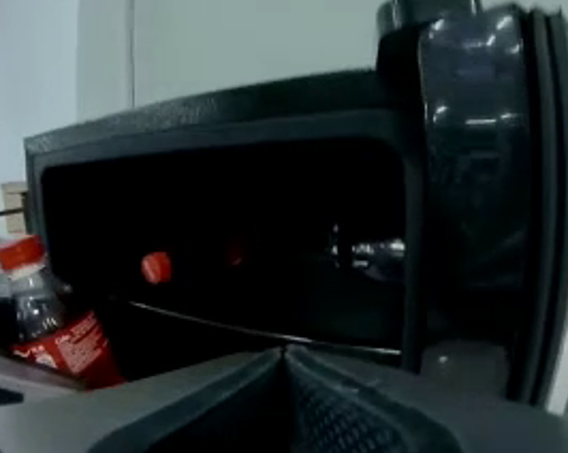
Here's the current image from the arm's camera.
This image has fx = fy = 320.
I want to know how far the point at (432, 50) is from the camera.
I'd estimate 0.085 metres.
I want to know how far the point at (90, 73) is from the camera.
I'd estimate 0.887 metres.
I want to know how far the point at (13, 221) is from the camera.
I'd estimate 0.992 metres.
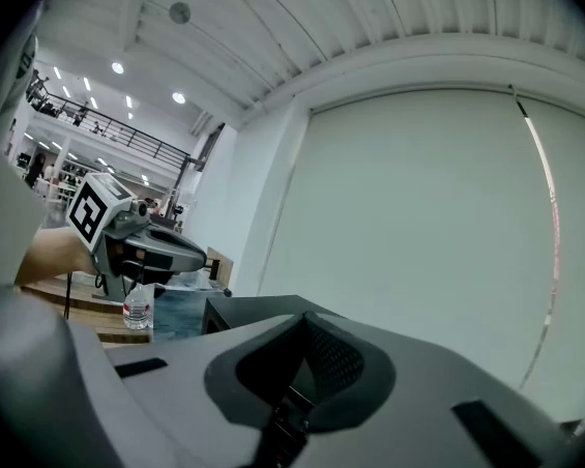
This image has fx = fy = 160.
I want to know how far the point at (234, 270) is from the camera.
I'd estimate 1.102 metres.
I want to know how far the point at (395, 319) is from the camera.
I'd estimate 0.565 metres.
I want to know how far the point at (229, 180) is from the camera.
I'd estimate 1.592 metres.
